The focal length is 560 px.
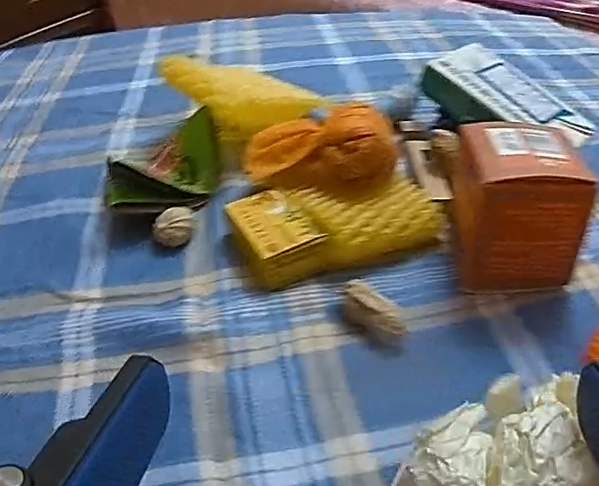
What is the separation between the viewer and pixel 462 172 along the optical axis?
8.04 inches

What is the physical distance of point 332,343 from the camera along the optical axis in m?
0.190

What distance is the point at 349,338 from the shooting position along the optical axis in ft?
0.628

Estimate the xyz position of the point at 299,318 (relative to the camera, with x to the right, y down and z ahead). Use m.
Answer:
(0.000, 0.027, 0.200)

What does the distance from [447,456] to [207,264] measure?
0.467 ft

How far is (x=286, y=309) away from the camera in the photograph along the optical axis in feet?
0.668

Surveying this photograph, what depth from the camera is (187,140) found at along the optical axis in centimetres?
27.7

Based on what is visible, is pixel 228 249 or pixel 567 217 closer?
pixel 567 217

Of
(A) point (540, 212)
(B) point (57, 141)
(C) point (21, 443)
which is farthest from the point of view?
(B) point (57, 141)

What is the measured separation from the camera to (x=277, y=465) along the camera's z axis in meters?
0.154

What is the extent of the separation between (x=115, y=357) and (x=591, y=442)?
6.06 inches

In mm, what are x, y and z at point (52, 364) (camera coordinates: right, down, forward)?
(-90, 44, 185)

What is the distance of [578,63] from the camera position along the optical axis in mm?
402

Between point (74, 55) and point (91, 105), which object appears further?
point (74, 55)

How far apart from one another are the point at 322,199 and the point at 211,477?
11.9 cm

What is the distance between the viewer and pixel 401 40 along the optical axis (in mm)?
436

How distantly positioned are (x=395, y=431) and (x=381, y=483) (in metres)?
0.019

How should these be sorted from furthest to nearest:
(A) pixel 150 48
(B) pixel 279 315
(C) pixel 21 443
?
(A) pixel 150 48, (B) pixel 279 315, (C) pixel 21 443

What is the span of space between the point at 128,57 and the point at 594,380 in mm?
424

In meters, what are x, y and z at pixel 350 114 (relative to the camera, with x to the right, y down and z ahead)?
(0.021, -0.056, 0.239)

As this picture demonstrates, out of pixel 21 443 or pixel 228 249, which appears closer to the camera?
pixel 21 443

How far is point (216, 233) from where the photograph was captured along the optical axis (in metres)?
0.240
